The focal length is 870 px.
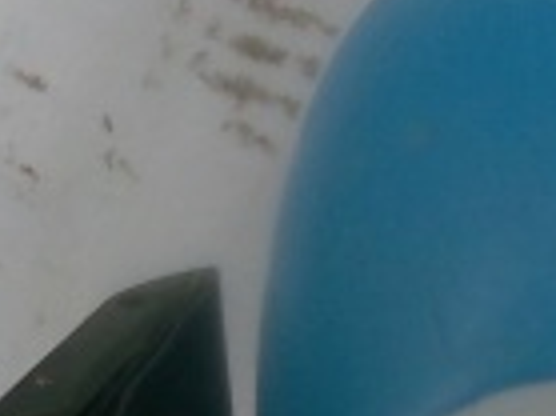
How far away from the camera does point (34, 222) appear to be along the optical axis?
0.25 metres

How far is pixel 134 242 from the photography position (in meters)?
0.25

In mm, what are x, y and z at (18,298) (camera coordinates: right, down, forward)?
(-70, 25, 258)

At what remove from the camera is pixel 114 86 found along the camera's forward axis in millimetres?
242

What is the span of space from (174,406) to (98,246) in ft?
0.54

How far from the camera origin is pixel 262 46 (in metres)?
0.23

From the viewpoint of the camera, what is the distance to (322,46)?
0.23 meters

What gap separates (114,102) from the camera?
0.796 ft

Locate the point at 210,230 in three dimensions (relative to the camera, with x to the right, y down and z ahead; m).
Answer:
(-0.017, 0.006, 0.242)

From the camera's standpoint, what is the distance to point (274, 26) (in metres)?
0.23

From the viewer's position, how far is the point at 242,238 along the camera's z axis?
0.24 meters

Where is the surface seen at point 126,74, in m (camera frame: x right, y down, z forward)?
(-0.038, -0.034, 0.241)

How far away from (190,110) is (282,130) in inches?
0.97

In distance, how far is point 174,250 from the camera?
24.5 cm
